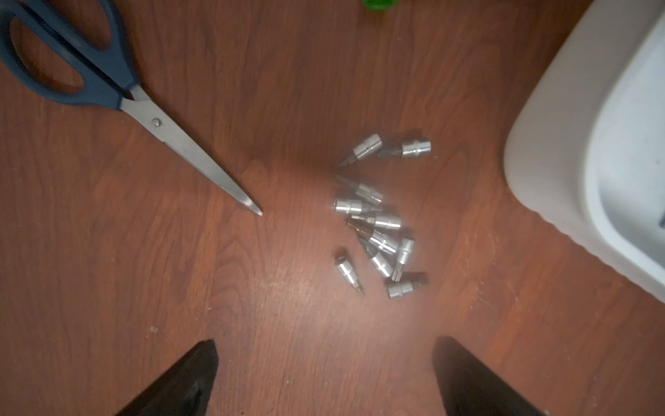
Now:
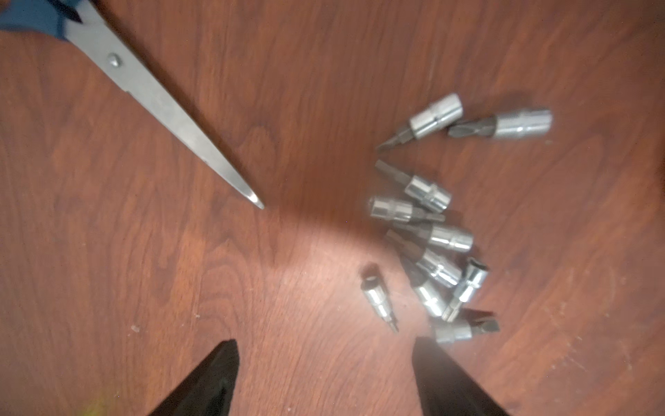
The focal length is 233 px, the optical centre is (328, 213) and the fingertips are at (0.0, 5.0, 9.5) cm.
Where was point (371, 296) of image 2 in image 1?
[342, 268]
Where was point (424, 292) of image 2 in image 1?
[376, 260]
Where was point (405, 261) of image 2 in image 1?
[362, 241]
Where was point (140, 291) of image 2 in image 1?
[160, 294]
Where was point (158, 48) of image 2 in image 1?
[185, 113]
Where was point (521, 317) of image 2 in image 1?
[443, 272]
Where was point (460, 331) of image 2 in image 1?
[405, 287]
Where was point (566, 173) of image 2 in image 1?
[449, 175]
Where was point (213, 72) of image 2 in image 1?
[224, 127]
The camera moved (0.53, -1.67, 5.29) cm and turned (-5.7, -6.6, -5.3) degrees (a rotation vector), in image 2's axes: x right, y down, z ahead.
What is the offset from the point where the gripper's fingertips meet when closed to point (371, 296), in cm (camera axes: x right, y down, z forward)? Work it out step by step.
In image 1: (342, 268)
Lens distortion: small
Corrected for the turn = (342, 268) rotated by (5.7, 6.6, 5.3) degrees = (365, 247)
Shift in y = 247 - 296 = -49 px
Pixels from centre = 247 - 213 = 34 px
Depth = (focal length * move down - pixels from centre * move ahead) / shift = (233 * (-1.67) - 34 * 5.29) / (-49) = (-389.11 - 179.86) / (-49) = -568.97 / (-49) = 11.6 cm
Right of the camera: about 2.2 cm
Down from the camera: about 3.9 cm
From the fingertips = (right, down, depth) - fingertips = (2.2, 3.9, 11.6) - (0.0, 5.0, 9.5) = (2.2, -1.1, 2.1) cm
Between the fingers? no
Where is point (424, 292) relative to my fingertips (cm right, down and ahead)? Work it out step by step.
In image 1: (376, 260)
Lens distortion: small
Corrected for the turn = (376, 260) rotated by (5.7, 6.6, 5.3) degrees = (400, 243)
Shift in y = 243 - 292 = -49 px
Pixels from centre = 243 - 213 = 30 px
Depth = (focal length * move down - pixels from centre * move ahead) / shift = (233 * (-1.67) - 30 * 5.29) / (-49) = (-389.11 - 158.7) / (-49) = -547.81 / (-49) = 11.2 cm
Right of the camera: about 4.6 cm
Down from the camera: about 3.6 cm
From the fingertips = (right, down, depth) - fingertips = (4.6, 3.6, 11.2) - (0.0, 5.0, 9.5) = (4.6, -1.4, 1.7) cm
Between the fingers? no
